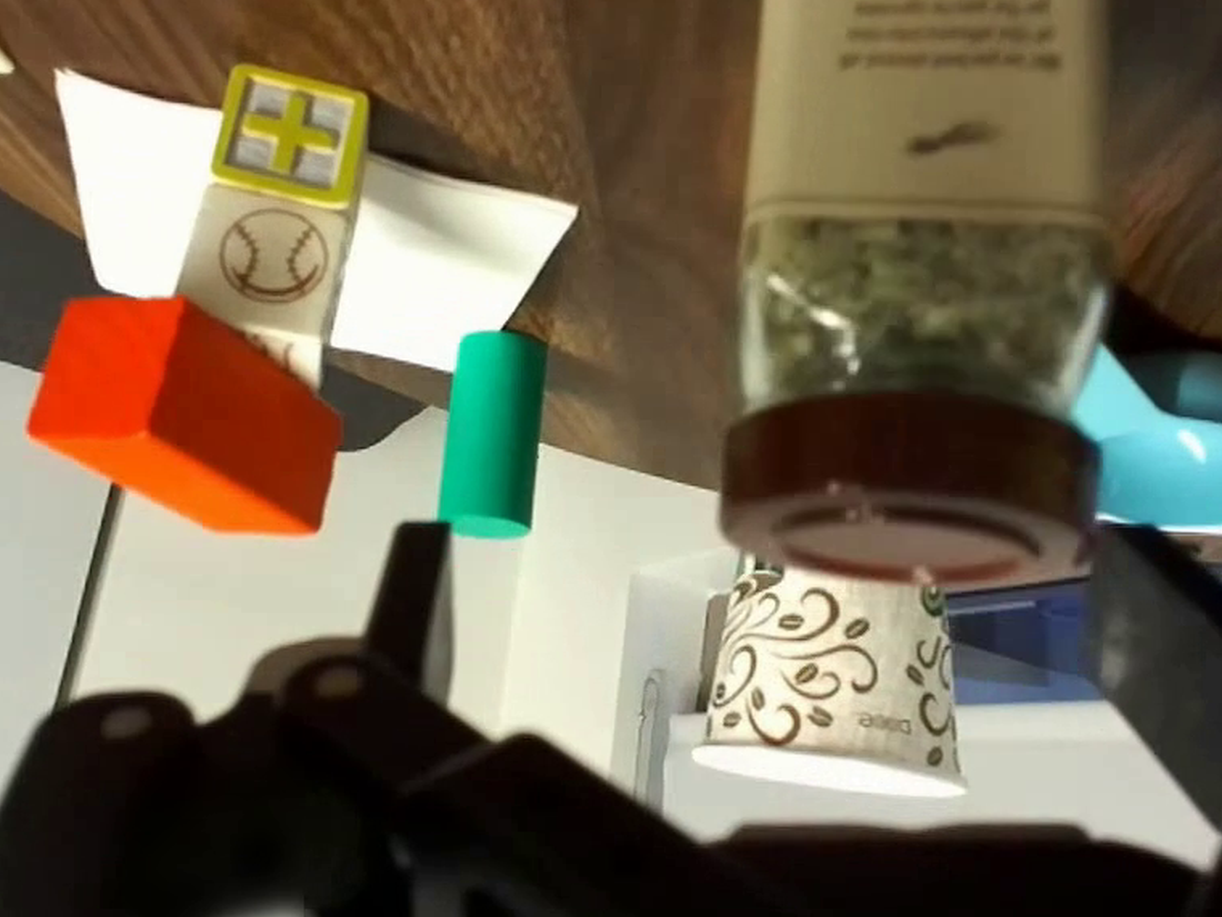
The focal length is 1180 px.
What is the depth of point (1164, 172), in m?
0.243
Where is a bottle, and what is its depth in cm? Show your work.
Position in the image: (926, 229)
Edges: (747, 199), (1104, 226)
Apparent span = sqrt((1104 - 747)^2 + (226 - 199)^2) = 358 px
True span: about 4.0 cm
Distance from the camera = focal length * true span / apparent span = 1180 * 4.0 / 358 = 13.2 cm
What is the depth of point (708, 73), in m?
0.232
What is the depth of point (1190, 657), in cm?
13.5
